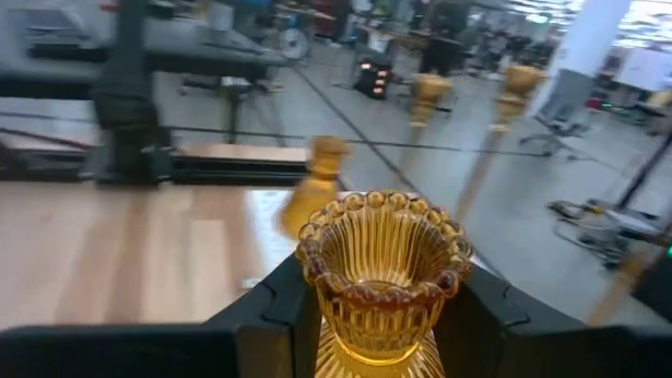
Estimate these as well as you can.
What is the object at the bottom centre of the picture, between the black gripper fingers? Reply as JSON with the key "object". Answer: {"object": "amber glass vessel, like a vase or candle holder"}
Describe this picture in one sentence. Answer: A ribbed amber glass piece with a beaded rim sits between black gripper fingers, with a wooden tabletop and a blurry, cluttered workspace behind it.
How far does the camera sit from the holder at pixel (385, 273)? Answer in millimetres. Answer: 103 millimeters
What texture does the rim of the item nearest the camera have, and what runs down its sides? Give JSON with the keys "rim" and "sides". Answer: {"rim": "a ring of rounded beads", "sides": "vertical ribs"}
